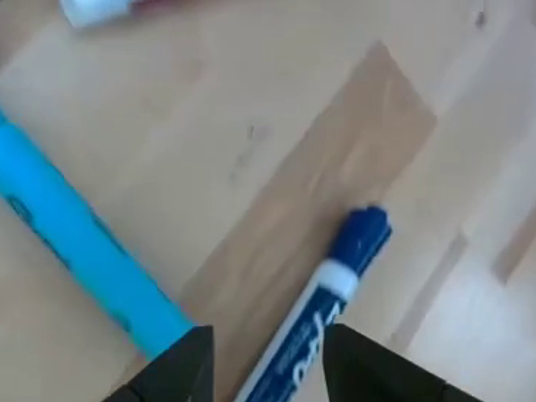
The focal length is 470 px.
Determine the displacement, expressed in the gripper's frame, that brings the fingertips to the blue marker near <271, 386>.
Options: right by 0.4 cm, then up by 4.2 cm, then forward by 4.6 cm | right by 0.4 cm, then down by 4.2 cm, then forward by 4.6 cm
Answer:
right by 0.4 cm, then down by 4.2 cm, then forward by 4.6 cm
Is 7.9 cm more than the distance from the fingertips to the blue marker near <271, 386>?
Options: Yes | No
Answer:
Yes
